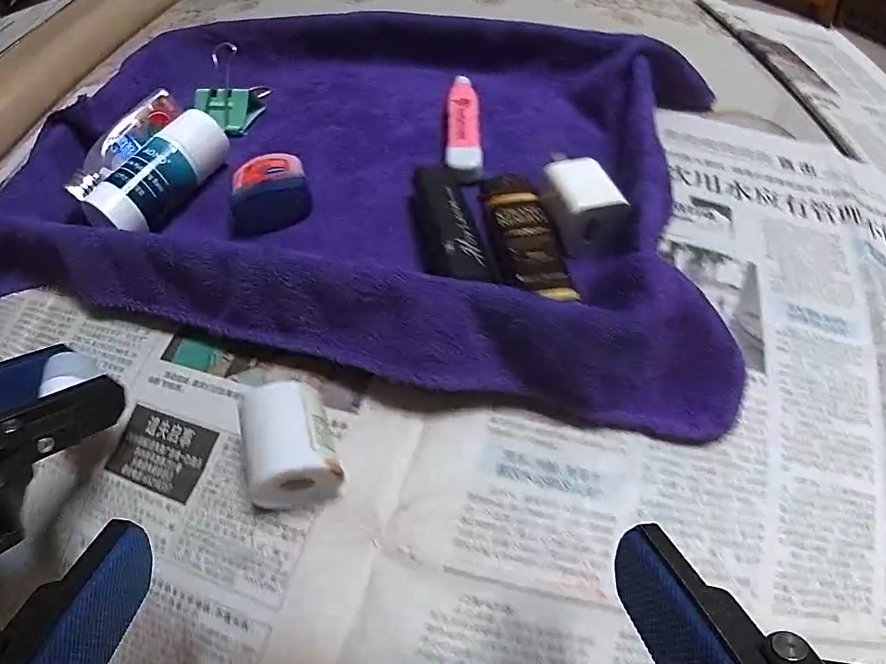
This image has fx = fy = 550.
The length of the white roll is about 4.1 cm.
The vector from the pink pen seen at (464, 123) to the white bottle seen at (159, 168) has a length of 14.5 cm.
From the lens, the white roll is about 15.5 cm away.
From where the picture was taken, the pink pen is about 24.0 cm away.
